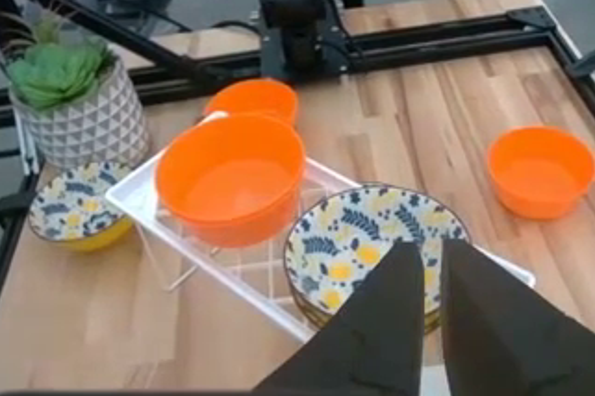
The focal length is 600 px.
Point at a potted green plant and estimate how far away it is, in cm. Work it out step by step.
Pixel: (73, 95)
Endpoints: (40, 18), (100, 159)
Size in the image = sqrt((100 - 40)^2 + (159 - 18)^2) = 153 px
Physical size: about 17.8 cm
Distance from the camera = focal length * physical size / size in the image = 600 * 17.8 / 153 = 69.8 cm
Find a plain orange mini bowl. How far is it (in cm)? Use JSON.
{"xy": [234, 161], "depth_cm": 53.2}
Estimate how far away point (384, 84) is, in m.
0.86
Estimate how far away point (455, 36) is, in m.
0.93
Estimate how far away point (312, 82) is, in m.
0.87
